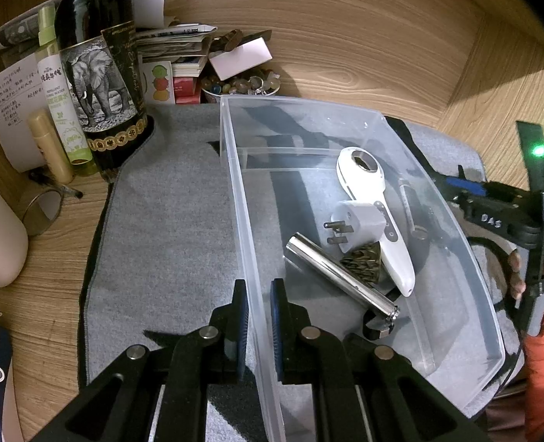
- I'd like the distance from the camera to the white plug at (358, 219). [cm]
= 16.8
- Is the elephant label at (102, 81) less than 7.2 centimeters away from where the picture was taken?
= Nope.
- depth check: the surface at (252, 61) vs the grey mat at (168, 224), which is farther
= surface at (252, 61)
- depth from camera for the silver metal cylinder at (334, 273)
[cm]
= 16.4
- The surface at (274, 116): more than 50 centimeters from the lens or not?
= Nope.
